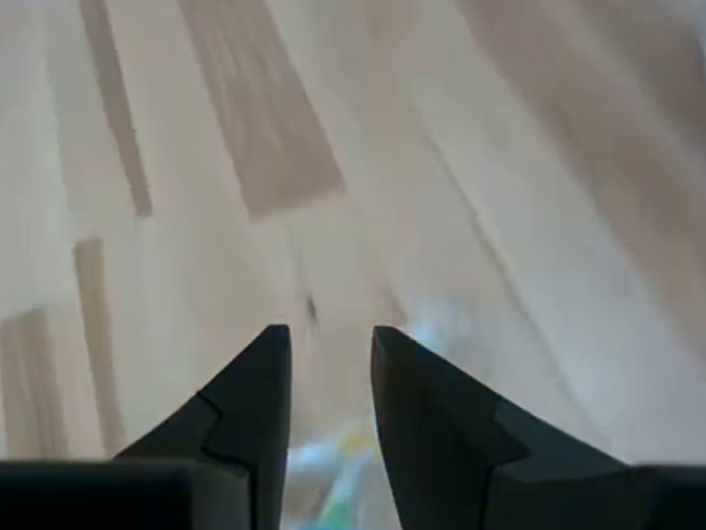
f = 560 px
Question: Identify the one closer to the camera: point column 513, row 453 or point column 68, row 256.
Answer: point column 513, row 453

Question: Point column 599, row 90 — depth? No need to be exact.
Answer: 26 centimetres

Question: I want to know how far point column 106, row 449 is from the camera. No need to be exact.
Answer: 22 centimetres

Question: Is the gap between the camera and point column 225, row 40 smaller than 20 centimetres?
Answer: no

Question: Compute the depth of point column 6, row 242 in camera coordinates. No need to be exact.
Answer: 26 centimetres

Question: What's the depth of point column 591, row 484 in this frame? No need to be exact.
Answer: 5 centimetres

